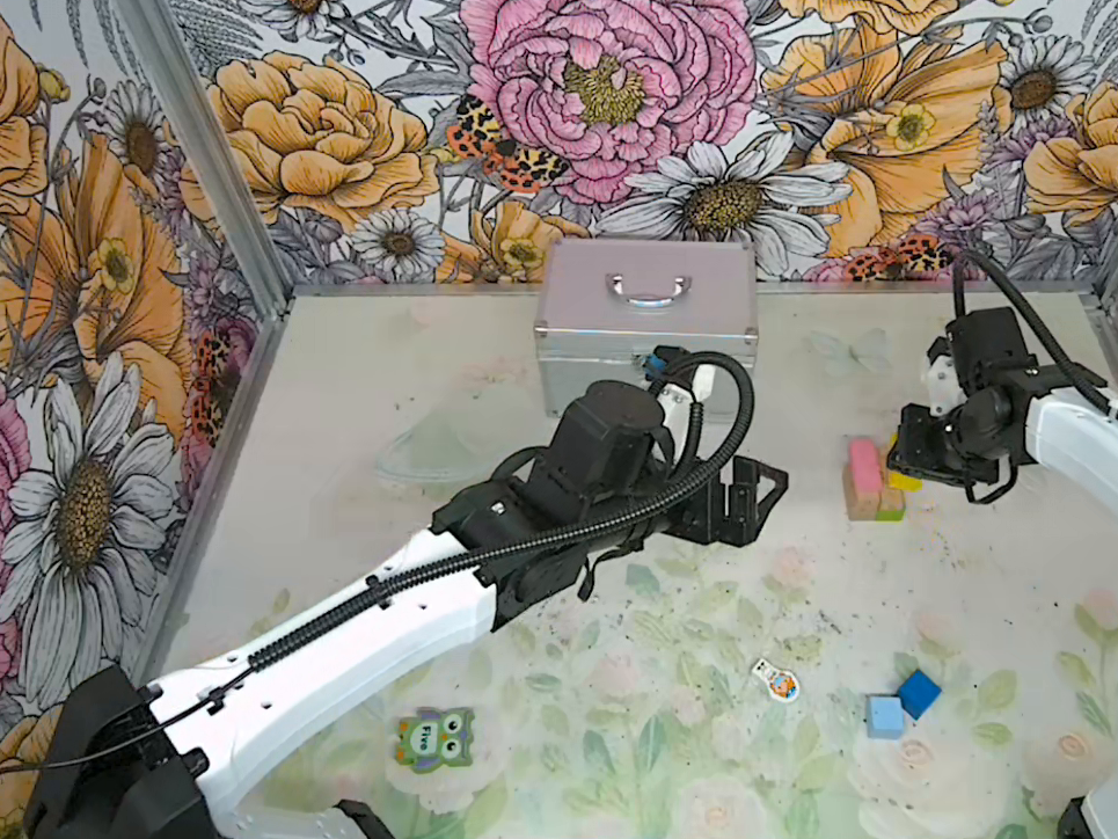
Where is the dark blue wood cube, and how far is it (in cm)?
(918, 693), 86.1 cm
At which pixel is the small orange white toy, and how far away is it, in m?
(783, 684), 0.869 m
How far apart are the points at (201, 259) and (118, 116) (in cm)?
21.4
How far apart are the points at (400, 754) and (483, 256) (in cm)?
66.5
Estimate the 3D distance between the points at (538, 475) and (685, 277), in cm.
47.1
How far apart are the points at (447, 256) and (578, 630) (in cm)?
57.9
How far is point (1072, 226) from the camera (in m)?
1.214
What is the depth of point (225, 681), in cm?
44.6
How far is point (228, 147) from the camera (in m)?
1.091
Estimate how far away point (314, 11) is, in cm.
96.4
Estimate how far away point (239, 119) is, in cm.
106.7
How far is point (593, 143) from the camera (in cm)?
109.6
